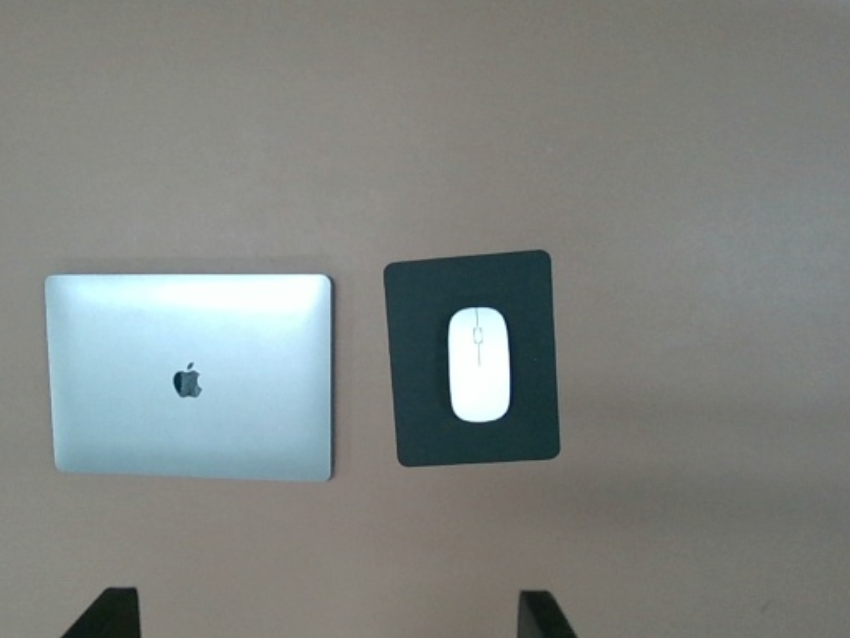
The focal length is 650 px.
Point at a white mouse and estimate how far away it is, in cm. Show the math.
Pixel: (480, 358)
Opposite edges: (479, 308), (479, 421)
Size in pixels = 421 - 308 = 113 px
Actual size ~ 11.2 cm
Distance from the camera = focal length * actual size / size in pixels = 650 * 11.2 / 113 = 64.4 cm
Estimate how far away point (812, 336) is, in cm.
61.2
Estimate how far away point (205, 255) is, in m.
0.66
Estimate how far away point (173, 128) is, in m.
0.65
